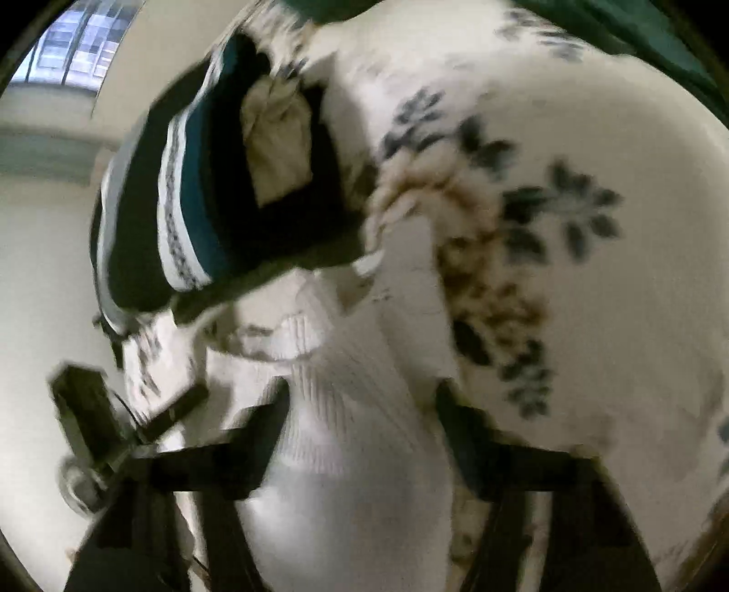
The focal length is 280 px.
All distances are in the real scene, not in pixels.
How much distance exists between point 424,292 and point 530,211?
0.224 feet

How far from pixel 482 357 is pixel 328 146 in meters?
0.17

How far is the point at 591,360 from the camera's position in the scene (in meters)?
0.09

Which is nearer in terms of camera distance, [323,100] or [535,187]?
[535,187]

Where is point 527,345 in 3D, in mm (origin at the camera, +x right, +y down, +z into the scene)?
(77, 19, 113)

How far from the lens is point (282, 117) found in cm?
16.4

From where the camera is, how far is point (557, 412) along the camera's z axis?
0.332 ft

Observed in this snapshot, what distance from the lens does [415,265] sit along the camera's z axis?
14.1 cm

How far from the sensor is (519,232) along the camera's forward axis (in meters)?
0.12

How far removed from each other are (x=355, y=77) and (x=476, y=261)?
17.9 centimetres

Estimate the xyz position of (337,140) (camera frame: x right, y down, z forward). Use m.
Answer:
(-0.018, -0.118, 0.176)

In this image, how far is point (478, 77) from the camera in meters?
0.12

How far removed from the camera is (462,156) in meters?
0.13

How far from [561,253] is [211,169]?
18.0 centimetres

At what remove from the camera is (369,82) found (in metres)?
0.16

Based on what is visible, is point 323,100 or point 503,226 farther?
point 323,100

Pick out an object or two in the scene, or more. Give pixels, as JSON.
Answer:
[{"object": "white ribbed garment", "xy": [346, 456]}]
